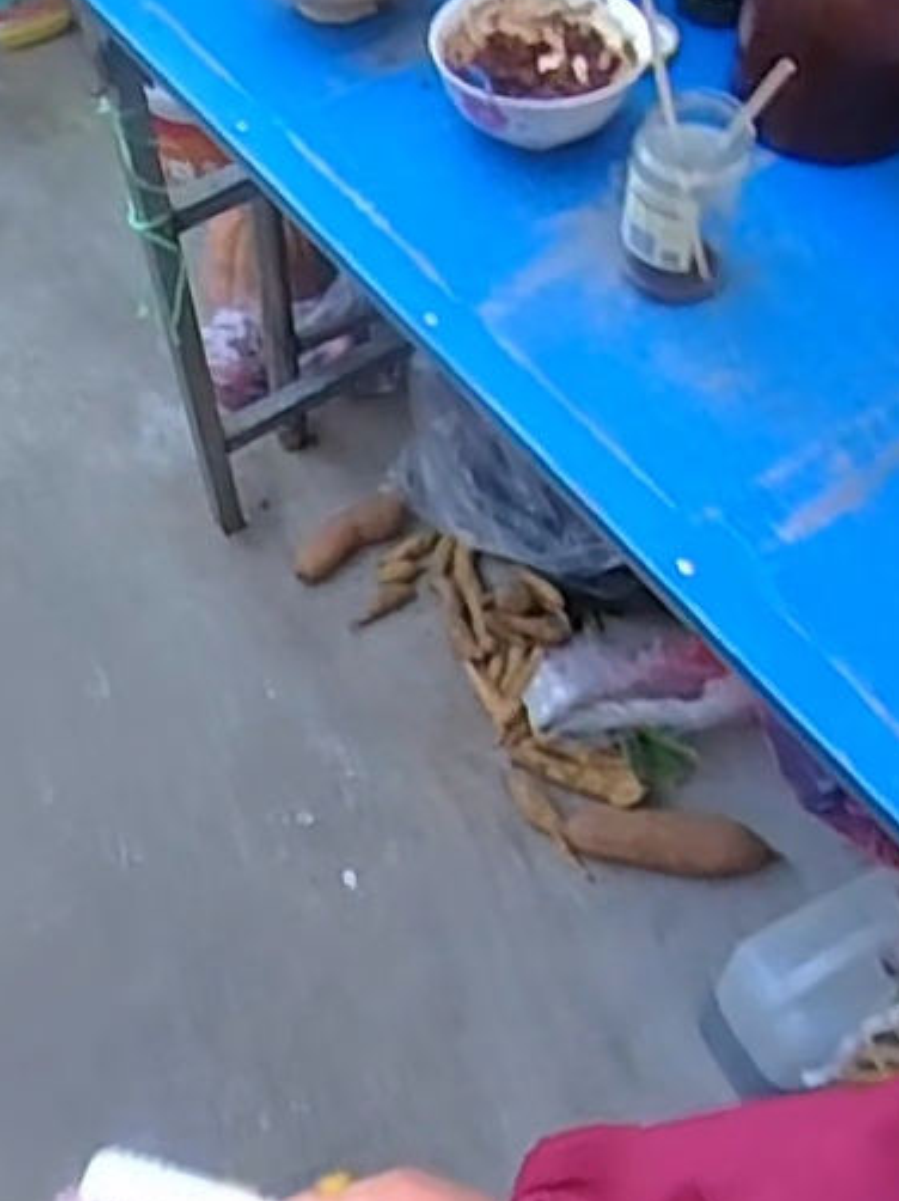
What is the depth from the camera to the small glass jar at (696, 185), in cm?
81.5
